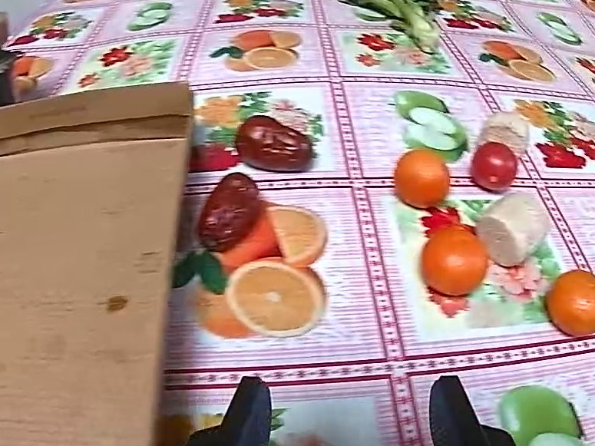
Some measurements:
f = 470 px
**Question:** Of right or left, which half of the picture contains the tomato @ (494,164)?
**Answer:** Right

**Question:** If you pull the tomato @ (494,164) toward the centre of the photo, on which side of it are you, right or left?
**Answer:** Left

